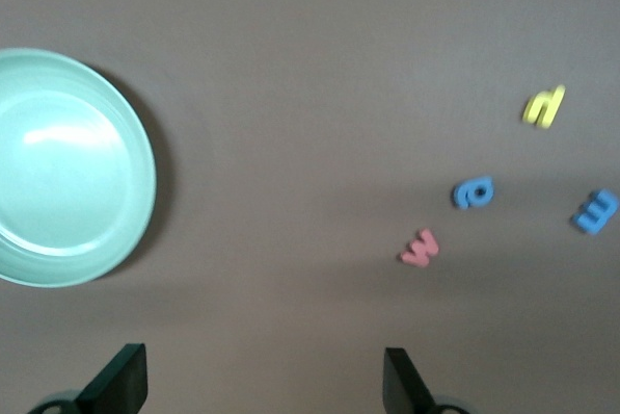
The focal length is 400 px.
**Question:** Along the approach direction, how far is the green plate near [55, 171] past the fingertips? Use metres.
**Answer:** Roughly 0.199 metres.

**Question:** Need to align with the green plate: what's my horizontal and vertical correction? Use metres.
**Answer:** Shift it 0.199 metres to the left and 0.084 metres up.

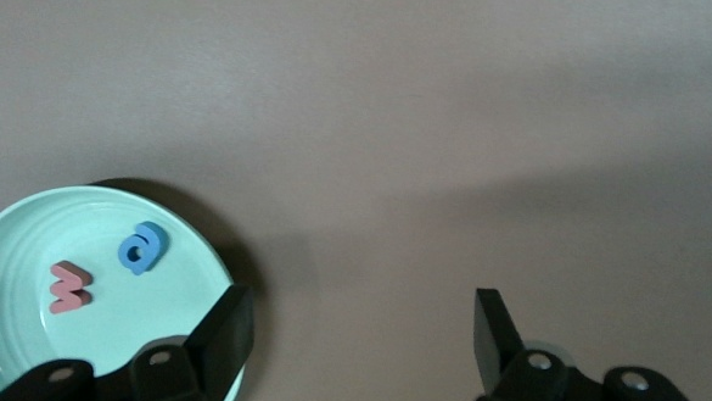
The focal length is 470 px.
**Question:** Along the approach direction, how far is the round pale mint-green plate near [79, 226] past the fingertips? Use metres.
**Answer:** Roughly 0.157 metres.

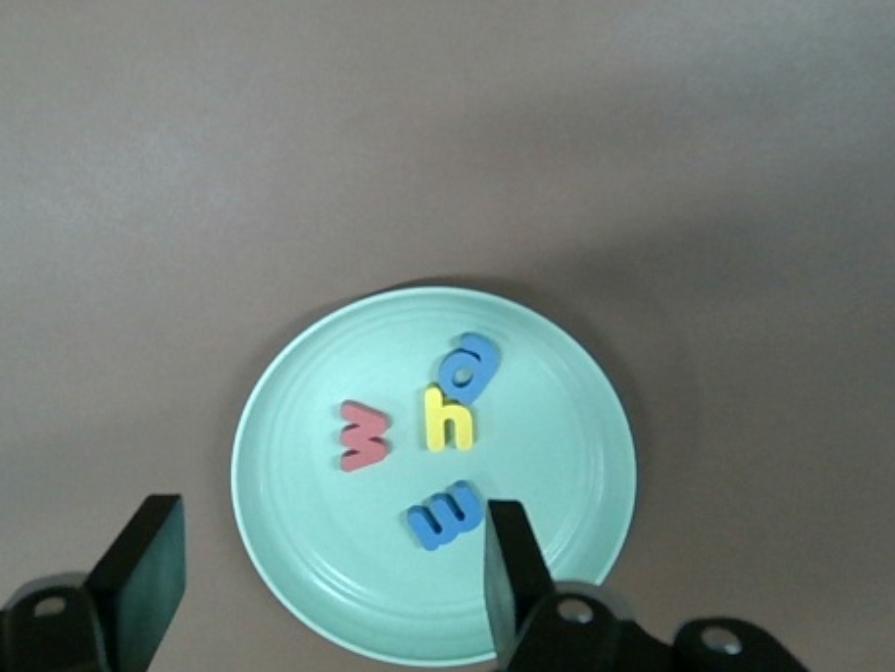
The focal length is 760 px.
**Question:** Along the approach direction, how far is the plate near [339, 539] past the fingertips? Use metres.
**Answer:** Roughly 0.231 metres.

